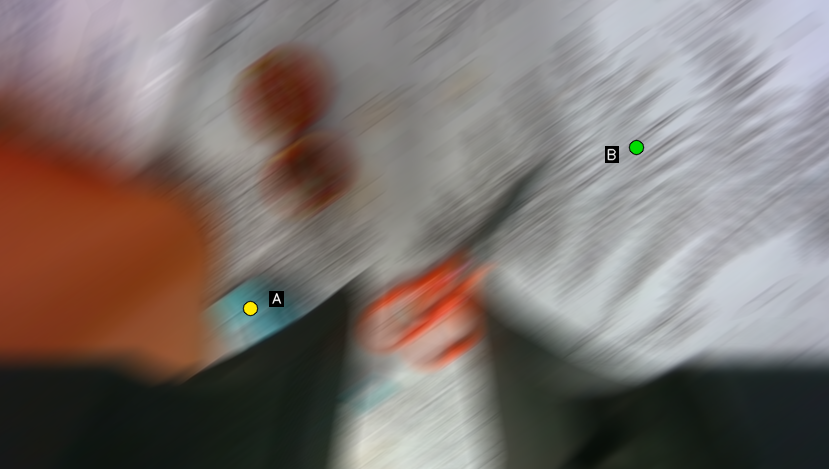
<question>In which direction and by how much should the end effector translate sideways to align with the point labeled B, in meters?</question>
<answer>Right by 0.071 meters</answer>
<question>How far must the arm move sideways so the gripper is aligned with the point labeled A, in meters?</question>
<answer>Left by 0.070 meters</answer>
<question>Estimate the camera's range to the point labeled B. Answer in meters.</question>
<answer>0.137 meters</answer>
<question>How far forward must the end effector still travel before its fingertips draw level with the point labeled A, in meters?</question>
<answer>0.010 meters</answer>
